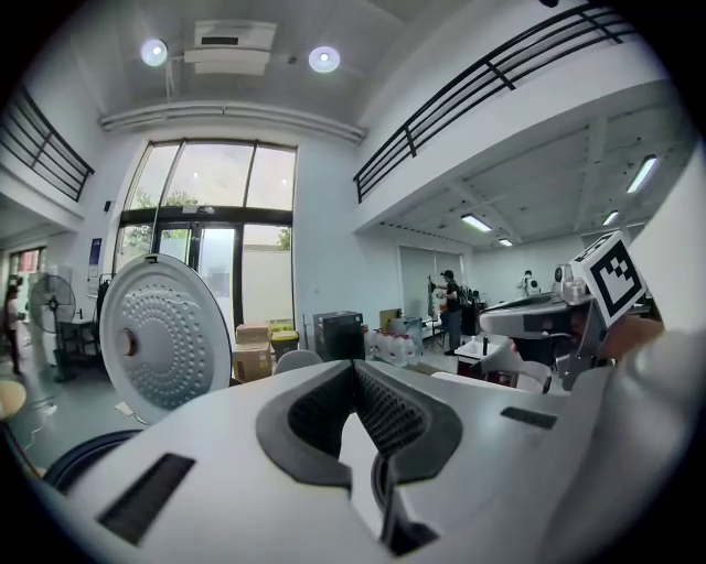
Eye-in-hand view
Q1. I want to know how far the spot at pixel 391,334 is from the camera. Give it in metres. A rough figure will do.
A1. 2.95 metres

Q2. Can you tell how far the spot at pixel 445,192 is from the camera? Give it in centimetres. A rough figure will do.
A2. 238 centimetres

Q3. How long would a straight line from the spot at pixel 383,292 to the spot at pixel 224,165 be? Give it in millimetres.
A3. 4390 millimetres

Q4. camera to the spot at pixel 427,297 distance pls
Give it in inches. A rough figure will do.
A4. 176 inches

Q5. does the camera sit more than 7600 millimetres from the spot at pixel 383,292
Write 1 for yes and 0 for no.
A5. 0

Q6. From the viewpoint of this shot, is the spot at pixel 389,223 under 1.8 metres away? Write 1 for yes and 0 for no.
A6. 0

